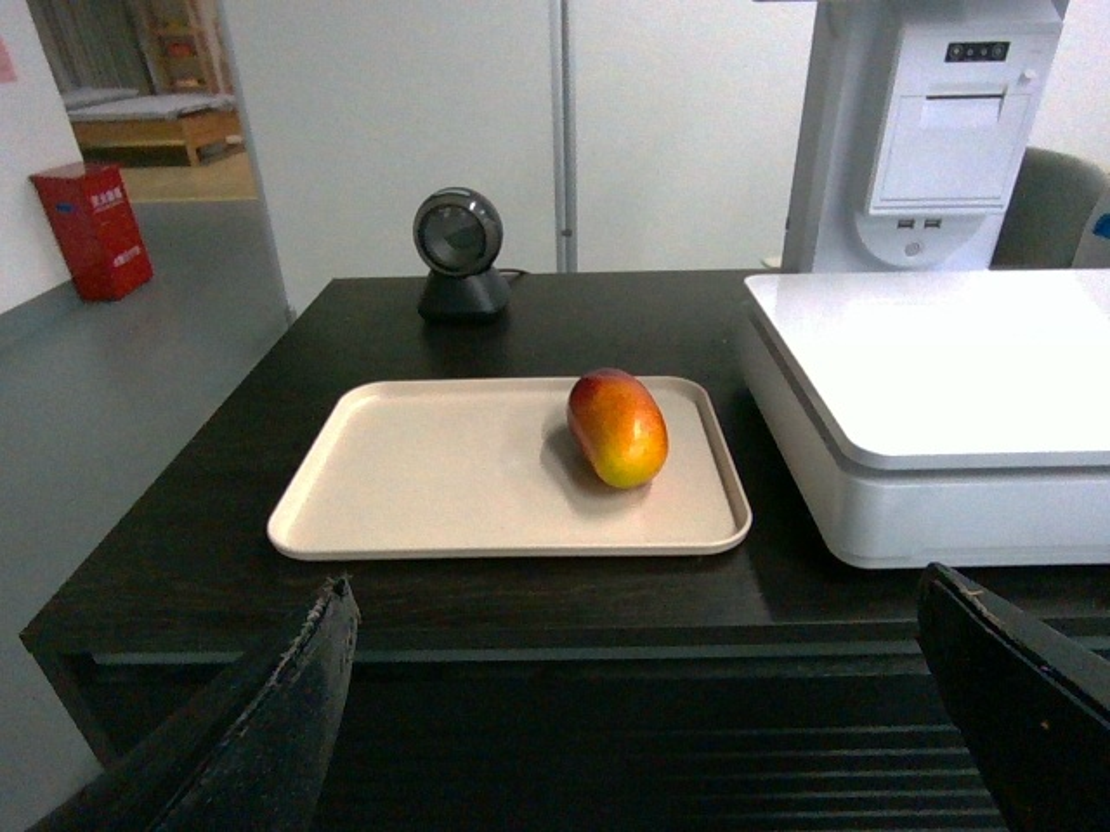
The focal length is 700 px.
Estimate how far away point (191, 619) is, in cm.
38.6
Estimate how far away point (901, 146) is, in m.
0.575
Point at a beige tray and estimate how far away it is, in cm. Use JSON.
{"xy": [422, 468], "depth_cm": 50.1}
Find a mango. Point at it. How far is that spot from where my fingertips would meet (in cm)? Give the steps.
Where the fingertips would meet: at (631, 587), depth ≈ 10.0 cm
Mango: at (614, 420), depth ≈ 45.3 cm
Forward = object depth − fingertip depth = 45.3 − 10.0 = 35.3 cm
Right of the fingertips ≈ 2.0 cm
Down from the fingertips ≈ -2.9 cm
Total distance = √(forward² + right² + down²) = √(35.3² + 2.0² + (-2.9)²) = 35.5 cm
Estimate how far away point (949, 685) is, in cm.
8.8
